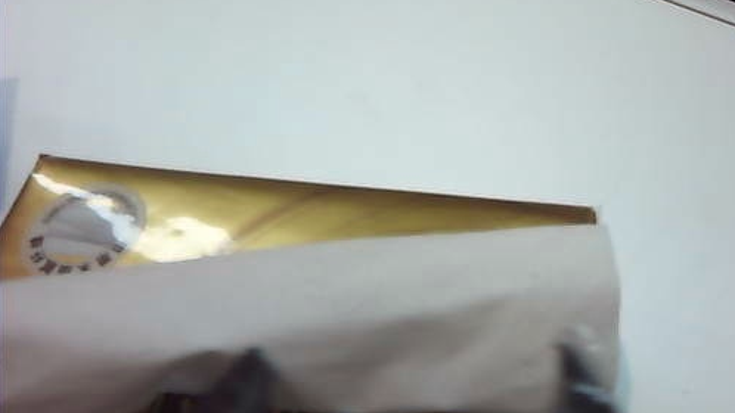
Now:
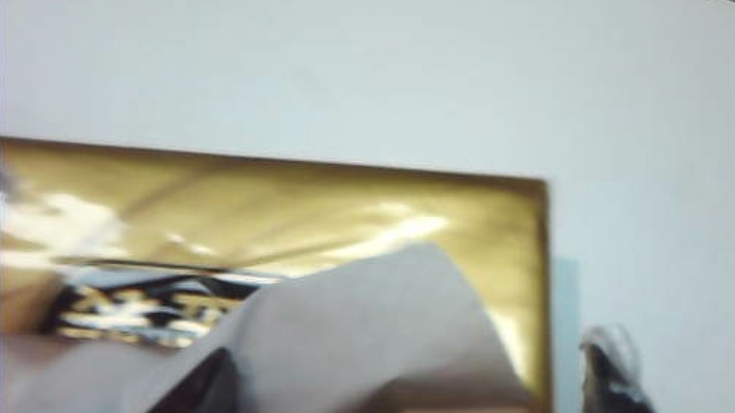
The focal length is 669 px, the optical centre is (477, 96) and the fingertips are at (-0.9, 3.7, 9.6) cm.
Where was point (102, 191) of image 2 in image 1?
[219, 214]
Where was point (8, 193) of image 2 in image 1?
[135, 217]
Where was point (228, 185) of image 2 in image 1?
[320, 209]
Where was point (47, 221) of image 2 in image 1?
[172, 242]
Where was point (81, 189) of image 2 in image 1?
[200, 213]
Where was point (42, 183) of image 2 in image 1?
[164, 207]
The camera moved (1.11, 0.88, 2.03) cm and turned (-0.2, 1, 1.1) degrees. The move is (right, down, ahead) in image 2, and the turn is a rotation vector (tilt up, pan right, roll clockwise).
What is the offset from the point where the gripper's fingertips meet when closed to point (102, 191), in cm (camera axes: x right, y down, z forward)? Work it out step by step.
In image 1: (219, 214)
Lens distortion: small
With the camera's turn undone = (219, 214) rotated by (0.2, -1, -1.1) degrees = (208, 217)
Disparity in x = 208 - 102 = 106 px
Pixels from centre = 208 - 477 = -269 px
Depth = (focal length * move right - pixels from centre * move ahead) / disparity = (669 * 1.11 - (-269) * 2.03) / 106 = (742.59 - (-546.07)) / 106 = 1288.66 / 106 = 12.2 cm
Right of the camera = (x - centre x) * depth / focal length = (102 - 477) * 12.2 / 669 = -6.8 cm
Down from the camera = (y - centre y) * depth / focal length = (191 - 96) * 12.2 / 669 = 1.7 cm
From the fingertips = (right, down, depth) - fingertips = (-6.8, 1.7, 12.2) - (-0.9, 3.7, 9.6) = (-5.9, -2.0, 2.6) cm
Is that point where the fingertips would close? no
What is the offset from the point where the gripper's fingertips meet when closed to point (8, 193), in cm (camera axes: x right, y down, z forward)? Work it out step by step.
In image 1: (135, 217)
Lens distortion: small
With the camera's turn undone = (135, 217) rotated by (0.2, -1, -1.1) degrees = (123, 222)
Disparity in x = 123 - 8 = 115 px
Pixels from centre = 123 - 477 = -354 px
Depth = (focal length * move right - pixels from centre * move ahead) / disparity = (669 * 1.11 - (-354) * 2.03) / 115 = (742.59 - (-718.62)) / 115 = 1461.21 / 115 = 12.7 cm
Right of the camera = (x - centre x) * depth / focal length = (8 - 477) * 12.7 / 669 = -8.9 cm
Down from the camera = (y - centre y) * depth / focal length = (193 - 96) * 12.7 / 669 = 1.8 cm
From the fingertips = (right, down, depth) - fingertips = (-8.9, 1.8, 12.7) - (-0.9, 3.7, 9.6) = (-8.0, -1.9, 3.1) cm
Is that point where the fingertips would close? no
